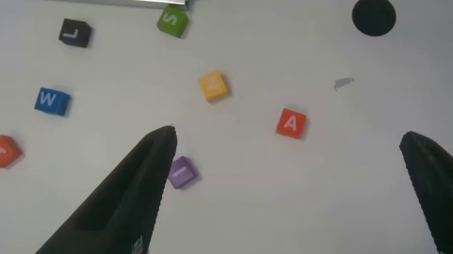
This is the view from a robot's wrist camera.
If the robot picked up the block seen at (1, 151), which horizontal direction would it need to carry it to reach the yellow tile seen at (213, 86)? right
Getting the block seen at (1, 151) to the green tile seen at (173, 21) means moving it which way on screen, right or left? right
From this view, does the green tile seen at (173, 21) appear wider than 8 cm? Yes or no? no
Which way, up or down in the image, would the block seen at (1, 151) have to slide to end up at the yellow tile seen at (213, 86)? up
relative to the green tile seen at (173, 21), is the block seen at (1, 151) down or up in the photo down
